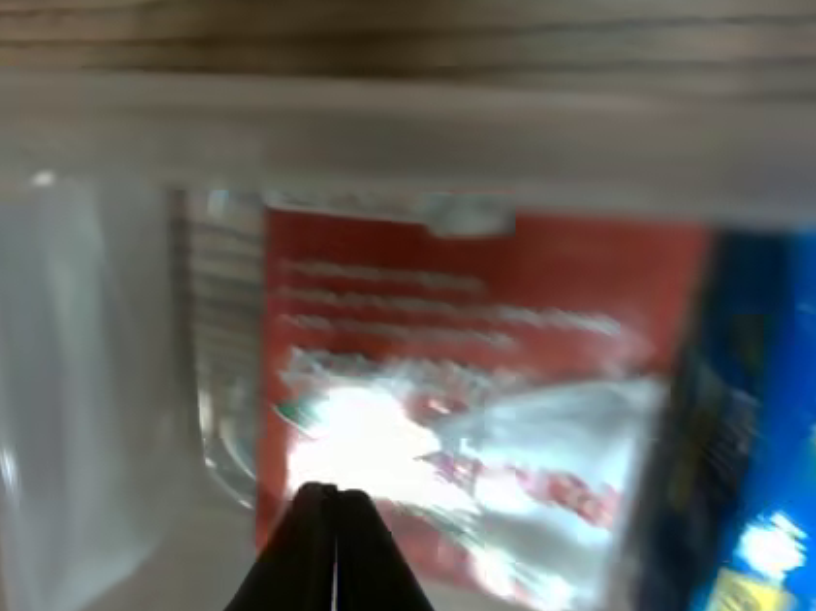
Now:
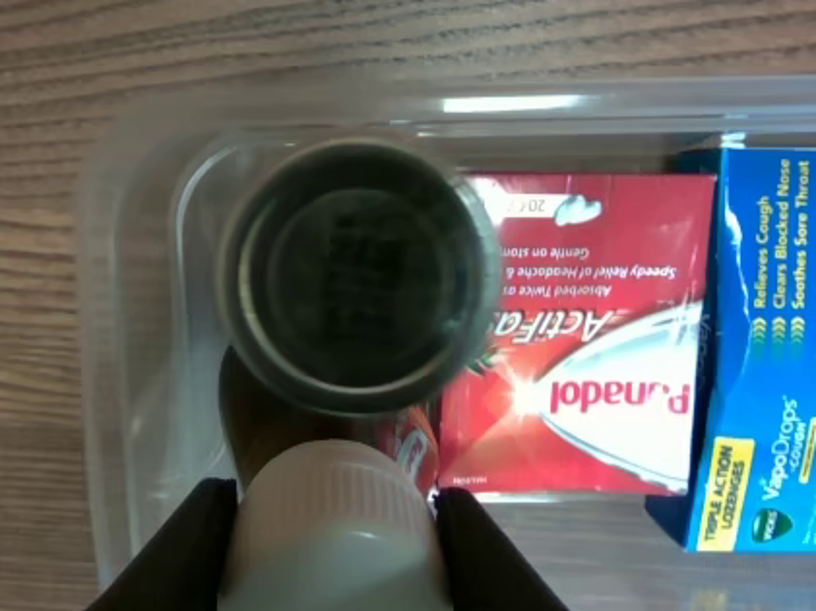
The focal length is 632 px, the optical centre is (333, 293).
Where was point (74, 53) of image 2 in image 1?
out of view
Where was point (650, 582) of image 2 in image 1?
out of view
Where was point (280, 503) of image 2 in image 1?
moved
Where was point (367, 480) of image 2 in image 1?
moved
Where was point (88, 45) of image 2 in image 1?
out of view
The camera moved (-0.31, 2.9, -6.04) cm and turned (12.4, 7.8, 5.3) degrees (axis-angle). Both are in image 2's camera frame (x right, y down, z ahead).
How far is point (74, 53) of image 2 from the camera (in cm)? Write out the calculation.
Same point in image 1: out of view, so can't triangulate
Estimated depth ≈ 19.1 cm
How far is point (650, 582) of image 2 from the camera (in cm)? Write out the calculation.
Same point in image 1: out of view, so can't triangulate
Estimated depth ≈ 21.7 cm
